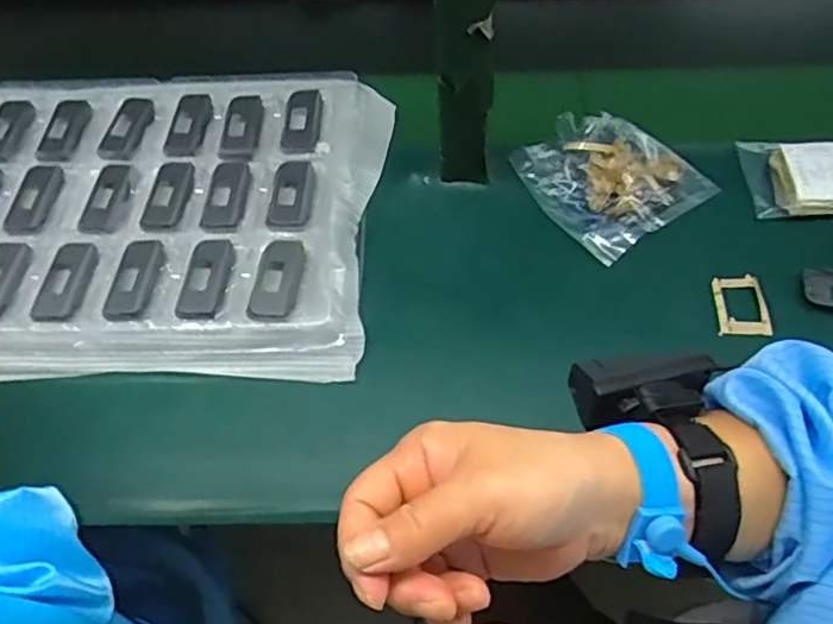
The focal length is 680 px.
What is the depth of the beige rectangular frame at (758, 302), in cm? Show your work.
Edges: (714, 306), (768, 306)
True size ≈ 4.4 cm
Apparent size = 768 − 714 = 54 px
Depth = focal length × true size ÷ apparent size = 680 × 4.4 ÷ 54 = 55.4 cm
